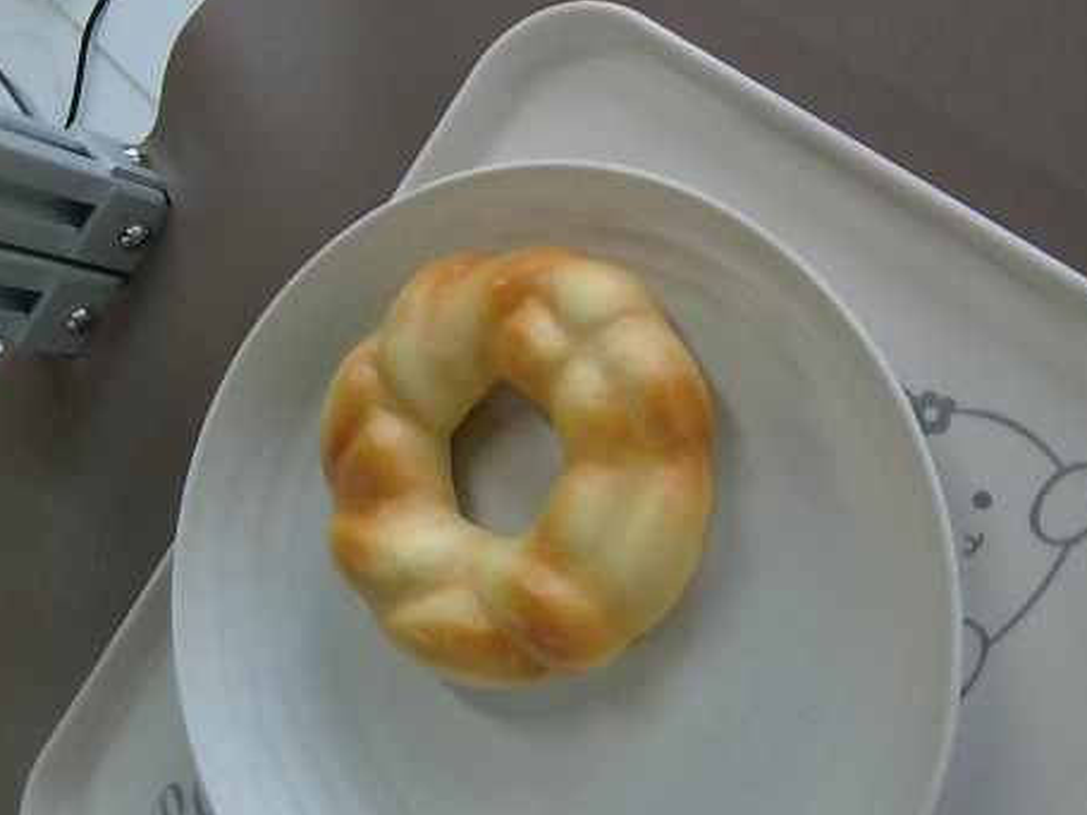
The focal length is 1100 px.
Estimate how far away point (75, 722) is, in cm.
33.1
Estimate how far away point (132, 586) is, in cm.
33.7
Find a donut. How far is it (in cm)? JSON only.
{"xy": [548, 603], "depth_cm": 22.9}
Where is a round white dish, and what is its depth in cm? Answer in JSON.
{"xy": [760, 751], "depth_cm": 24.0}
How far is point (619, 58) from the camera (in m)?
0.284
